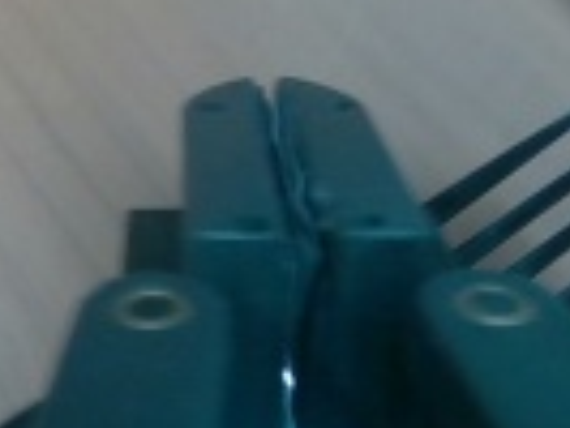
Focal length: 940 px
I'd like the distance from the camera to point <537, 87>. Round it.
14 centimeters.
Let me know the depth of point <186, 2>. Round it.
13 centimeters.
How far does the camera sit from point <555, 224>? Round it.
14 centimeters.
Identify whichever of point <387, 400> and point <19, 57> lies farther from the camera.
Point <19, 57>.
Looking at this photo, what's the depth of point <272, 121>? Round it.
10 centimeters.
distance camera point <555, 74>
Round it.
14 centimeters.
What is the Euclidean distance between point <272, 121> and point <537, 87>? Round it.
6 centimeters.
